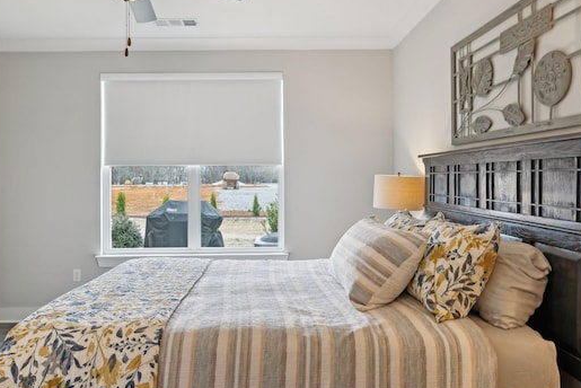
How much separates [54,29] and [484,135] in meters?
3.63

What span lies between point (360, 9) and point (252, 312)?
265cm

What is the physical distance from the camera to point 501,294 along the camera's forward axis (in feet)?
5.85

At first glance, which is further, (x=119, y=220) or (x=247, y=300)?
(x=119, y=220)

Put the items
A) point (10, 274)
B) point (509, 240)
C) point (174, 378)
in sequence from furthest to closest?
point (10, 274) > point (509, 240) > point (174, 378)

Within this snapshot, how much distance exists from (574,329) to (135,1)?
2.73 m

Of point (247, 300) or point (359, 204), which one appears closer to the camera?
point (247, 300)

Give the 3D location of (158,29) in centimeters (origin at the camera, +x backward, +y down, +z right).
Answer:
(-377, -145, -117)

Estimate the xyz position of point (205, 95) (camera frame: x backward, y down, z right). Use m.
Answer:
(-4.17, -0.96, -0.83)

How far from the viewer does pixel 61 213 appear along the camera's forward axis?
410cm

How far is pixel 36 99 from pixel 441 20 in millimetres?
3670

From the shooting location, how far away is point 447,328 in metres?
1.69

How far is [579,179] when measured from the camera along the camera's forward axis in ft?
5.47

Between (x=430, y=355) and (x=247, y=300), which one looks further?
(x=247, y=300)

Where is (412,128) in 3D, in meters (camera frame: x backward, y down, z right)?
(-3.74, -0.57, 1.04)

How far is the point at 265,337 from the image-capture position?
1.63 meters

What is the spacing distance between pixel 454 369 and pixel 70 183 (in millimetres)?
3780

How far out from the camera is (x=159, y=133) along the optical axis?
4146 mm

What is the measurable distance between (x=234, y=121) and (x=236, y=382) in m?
2.99

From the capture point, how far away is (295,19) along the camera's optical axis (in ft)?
11.9

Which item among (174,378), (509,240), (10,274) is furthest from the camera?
(10,274)

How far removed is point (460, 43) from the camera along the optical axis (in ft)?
9.10

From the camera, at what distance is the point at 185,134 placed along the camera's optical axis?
4.15 metres
